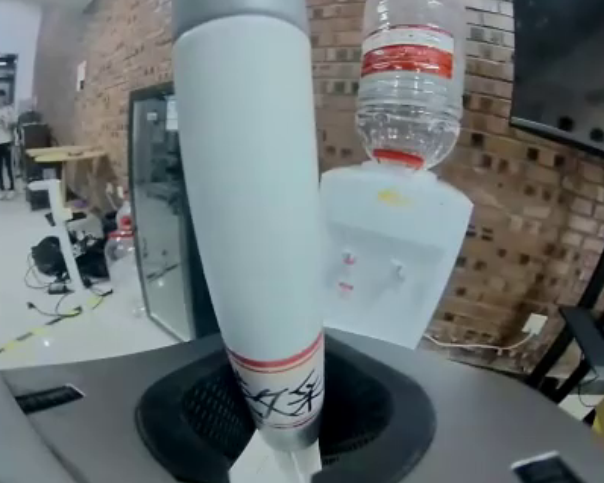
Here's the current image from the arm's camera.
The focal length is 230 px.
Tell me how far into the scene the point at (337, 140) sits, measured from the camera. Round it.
Around 0.80m.

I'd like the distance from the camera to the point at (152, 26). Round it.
Around 0.93m.

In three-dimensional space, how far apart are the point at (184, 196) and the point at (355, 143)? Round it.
Around 0.62m.

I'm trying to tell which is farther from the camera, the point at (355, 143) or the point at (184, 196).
The point at (355, 143).

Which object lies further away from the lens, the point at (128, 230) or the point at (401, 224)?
The point at (128, 230).

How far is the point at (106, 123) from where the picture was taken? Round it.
Around 1.44m.

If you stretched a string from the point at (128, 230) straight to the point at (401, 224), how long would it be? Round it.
Around 1.07m.

